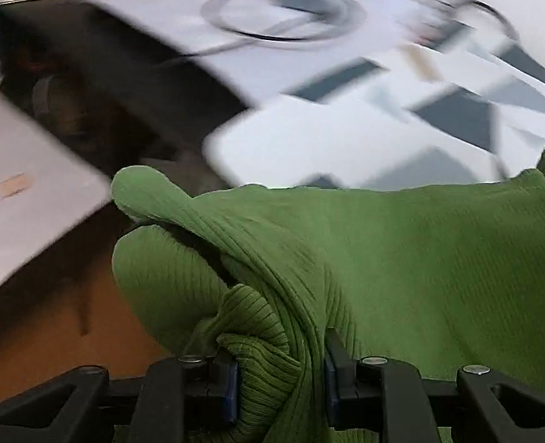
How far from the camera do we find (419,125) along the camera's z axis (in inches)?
18.47

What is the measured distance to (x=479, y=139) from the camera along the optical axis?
0.47 m

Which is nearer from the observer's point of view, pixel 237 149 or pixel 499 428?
pixel 499 428

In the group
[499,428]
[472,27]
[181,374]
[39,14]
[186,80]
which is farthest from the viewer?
[472,27]

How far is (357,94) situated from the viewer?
0.47 meters

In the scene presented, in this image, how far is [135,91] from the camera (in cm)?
45.9

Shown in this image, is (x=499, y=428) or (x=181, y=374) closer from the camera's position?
(x=499, y=428)

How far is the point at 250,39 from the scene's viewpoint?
49.2 centimetres

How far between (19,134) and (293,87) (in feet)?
1.62

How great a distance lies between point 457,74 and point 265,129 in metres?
0.33

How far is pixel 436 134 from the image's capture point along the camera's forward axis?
0.46 metres

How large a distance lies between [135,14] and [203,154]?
0.23 meters

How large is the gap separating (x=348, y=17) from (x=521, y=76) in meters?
0.29

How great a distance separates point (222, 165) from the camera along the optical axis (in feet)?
1.25

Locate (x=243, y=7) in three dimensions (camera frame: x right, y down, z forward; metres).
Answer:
(-0.038, -0.269, 0.541)

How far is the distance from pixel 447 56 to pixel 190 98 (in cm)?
39.3

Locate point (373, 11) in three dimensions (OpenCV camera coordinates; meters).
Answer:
(0.147, -0.310, 0.626)

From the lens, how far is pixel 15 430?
0.06 metres

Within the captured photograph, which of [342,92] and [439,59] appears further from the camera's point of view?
[439,59]

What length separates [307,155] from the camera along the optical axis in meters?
0.40

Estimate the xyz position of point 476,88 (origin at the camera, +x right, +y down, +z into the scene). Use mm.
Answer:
(272, -179, 562)

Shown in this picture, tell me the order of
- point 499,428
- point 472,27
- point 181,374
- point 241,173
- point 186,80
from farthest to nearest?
point 472,27, point 186,80, point 241,173, point 181,374, point 499,428

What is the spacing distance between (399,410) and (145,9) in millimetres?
552
